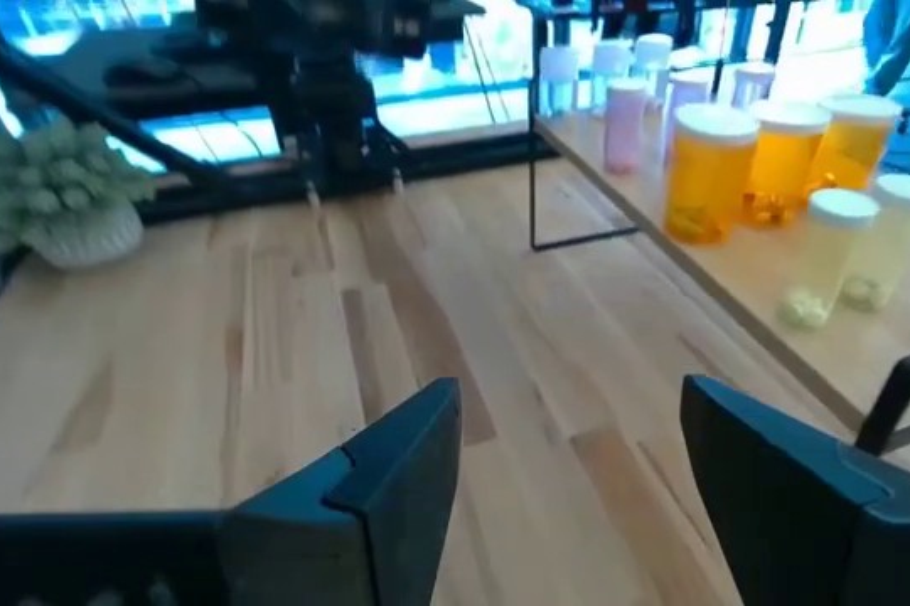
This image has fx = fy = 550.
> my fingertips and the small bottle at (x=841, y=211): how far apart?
approx. 18 cm
